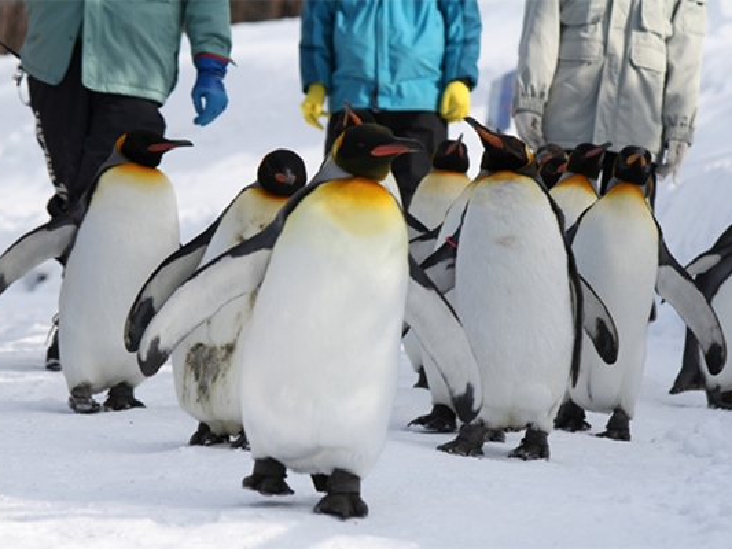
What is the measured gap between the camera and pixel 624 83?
1044 cm

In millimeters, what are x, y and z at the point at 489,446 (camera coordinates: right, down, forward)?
(352, 491, 7417)

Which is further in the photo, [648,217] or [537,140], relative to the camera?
[537,140]

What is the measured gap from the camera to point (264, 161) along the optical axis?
6762 mm

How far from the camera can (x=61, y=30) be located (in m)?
10.0

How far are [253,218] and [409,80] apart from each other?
4379 mm

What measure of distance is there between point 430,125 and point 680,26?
47.1 inches

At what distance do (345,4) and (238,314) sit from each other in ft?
15.6

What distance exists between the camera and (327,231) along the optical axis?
5.24 metres

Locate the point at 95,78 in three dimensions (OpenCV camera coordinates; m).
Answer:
(-1.02, -0.74, 9.85)

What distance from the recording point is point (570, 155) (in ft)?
32.0

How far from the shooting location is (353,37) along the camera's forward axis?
36.1 ft

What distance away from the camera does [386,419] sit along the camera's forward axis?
539 centimetres

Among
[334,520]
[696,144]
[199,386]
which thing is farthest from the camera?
[696,144]

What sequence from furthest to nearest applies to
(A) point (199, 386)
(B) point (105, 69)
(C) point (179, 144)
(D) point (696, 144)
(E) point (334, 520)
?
1. (D) point (696, 144)
2. (B) point (105, 69)
3. (C) point (179, 144)
4. (A) point (199, 386)
5. (E) point (334, 520)

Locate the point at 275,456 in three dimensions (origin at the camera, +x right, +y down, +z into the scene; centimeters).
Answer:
(-19, 37, 534)

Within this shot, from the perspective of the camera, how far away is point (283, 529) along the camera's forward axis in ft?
15.8

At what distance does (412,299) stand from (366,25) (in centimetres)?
550

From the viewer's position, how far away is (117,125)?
9.95 m

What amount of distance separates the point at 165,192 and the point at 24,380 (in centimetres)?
184

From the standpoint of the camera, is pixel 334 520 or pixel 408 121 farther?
pixel 408 121

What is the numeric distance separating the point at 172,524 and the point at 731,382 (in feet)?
18.5

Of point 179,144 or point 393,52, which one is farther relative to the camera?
point 393,52
